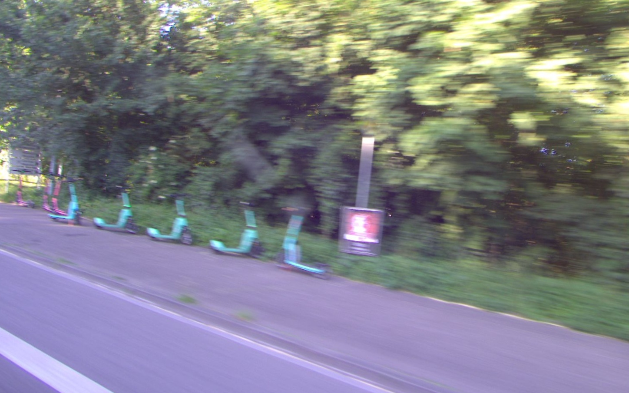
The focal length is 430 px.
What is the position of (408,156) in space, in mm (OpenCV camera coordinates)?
(1999, -804, 9004)

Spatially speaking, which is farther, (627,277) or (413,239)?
(413,239)

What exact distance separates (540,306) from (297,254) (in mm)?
4290

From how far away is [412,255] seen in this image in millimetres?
8597

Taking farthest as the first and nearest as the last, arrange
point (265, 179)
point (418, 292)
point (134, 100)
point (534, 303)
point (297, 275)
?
point (134, 100)
point (265, 179)
point (297, 275)
point (418, 292)
point (534, 303)

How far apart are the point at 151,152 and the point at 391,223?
8759 mm

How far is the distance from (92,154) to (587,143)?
1444 cm

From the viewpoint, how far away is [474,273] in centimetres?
783

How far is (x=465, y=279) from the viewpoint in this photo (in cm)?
723

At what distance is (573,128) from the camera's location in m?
6.21

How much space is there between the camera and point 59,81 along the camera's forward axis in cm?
1344

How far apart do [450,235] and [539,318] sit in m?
3.28

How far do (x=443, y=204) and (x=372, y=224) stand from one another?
148 cm

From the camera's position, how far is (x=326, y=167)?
948 centimetres

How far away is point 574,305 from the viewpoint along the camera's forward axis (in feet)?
20.3

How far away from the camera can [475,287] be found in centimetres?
697

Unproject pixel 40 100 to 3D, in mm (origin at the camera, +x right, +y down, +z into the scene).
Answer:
(-7872, -2663, 13161)

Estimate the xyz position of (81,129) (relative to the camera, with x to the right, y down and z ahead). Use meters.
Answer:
(-7.34, -2.03, 14.26)

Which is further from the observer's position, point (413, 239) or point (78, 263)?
point (413, 239)

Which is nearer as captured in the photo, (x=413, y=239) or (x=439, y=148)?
(x=439, y=148)

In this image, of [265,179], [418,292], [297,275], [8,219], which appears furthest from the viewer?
[8,219]

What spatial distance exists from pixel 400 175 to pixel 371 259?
166cm

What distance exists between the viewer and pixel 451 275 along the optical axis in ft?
24.7
